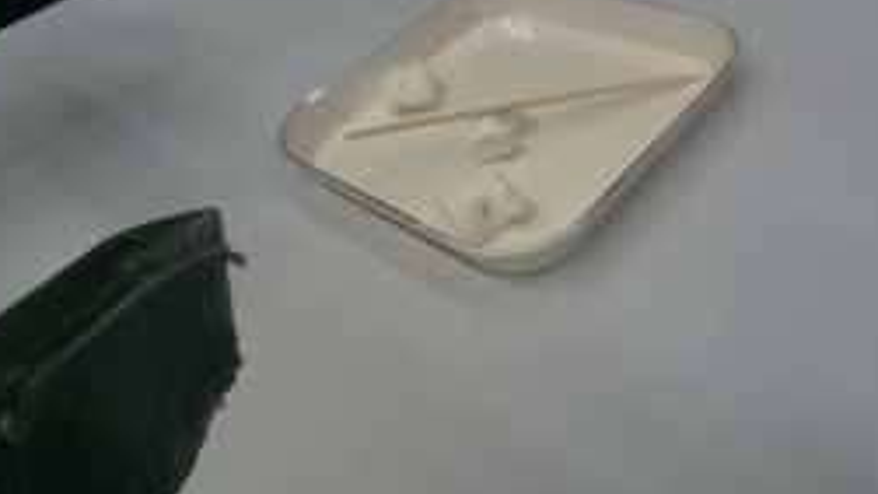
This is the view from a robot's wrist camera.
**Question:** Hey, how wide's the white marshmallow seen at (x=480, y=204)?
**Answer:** I'd say 2.4 centimeters.

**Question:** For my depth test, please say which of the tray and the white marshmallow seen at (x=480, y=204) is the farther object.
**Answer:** My answer is the tray.

